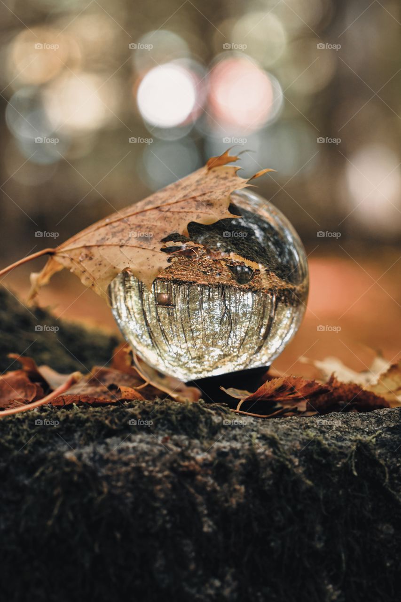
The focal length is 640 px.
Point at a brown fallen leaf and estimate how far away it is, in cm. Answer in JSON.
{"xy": [306, 398], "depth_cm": 26.7}
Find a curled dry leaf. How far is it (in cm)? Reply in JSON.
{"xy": [149, 218], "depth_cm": 24.9}
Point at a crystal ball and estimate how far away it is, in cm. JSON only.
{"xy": [219, 294], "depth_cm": 25.2}
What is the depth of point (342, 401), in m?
0.27
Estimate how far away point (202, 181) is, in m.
0.26
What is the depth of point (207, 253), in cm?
25.0
